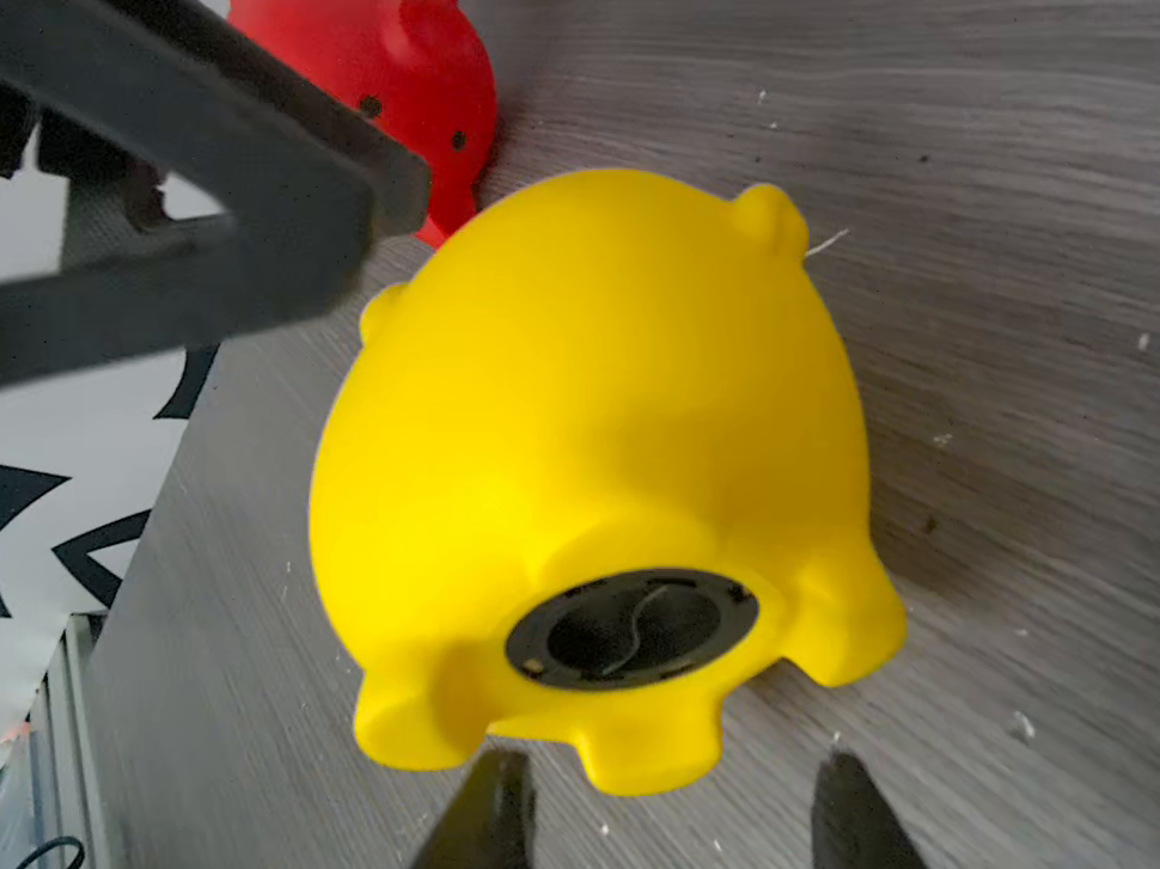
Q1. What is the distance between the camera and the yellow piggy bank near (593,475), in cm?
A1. 11.4 cm.

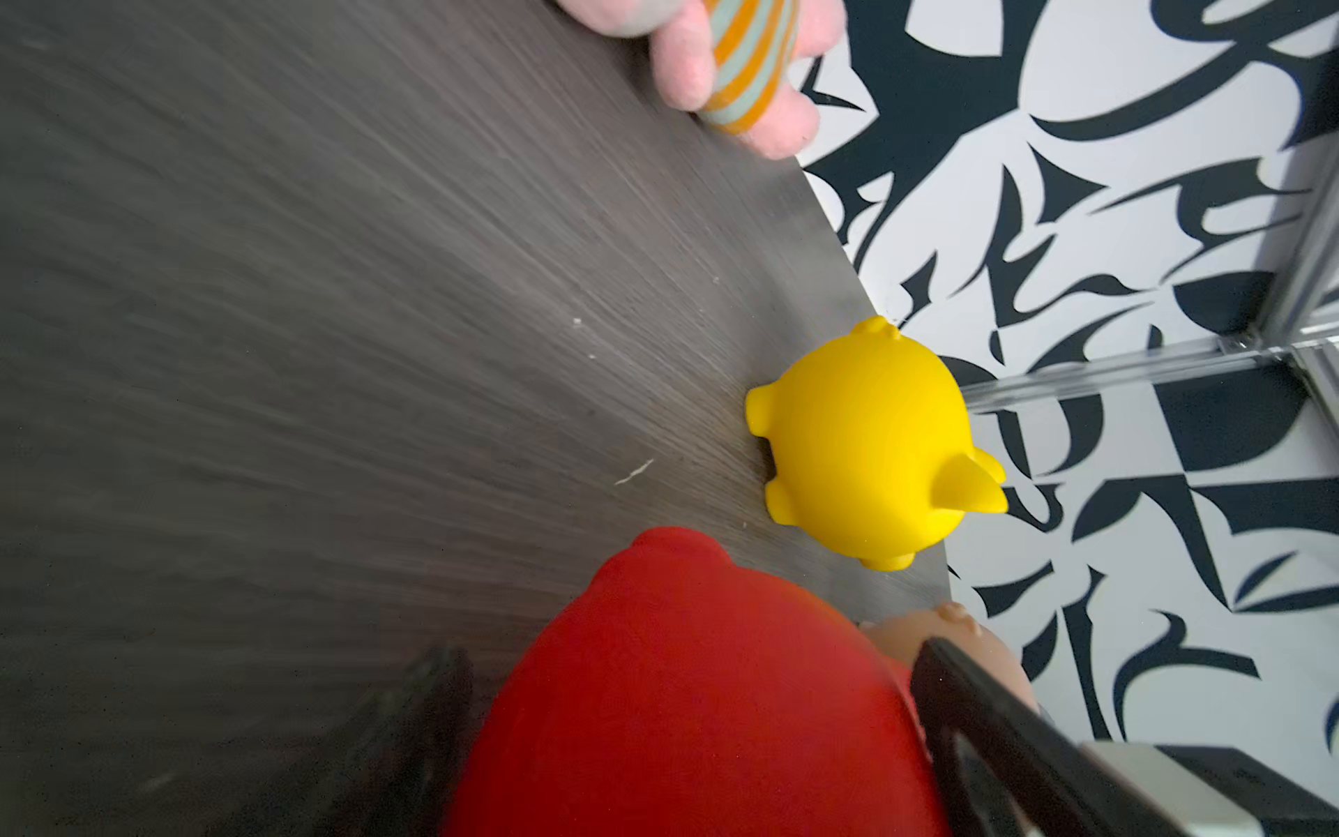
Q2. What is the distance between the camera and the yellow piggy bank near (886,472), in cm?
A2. 21.4 cm.

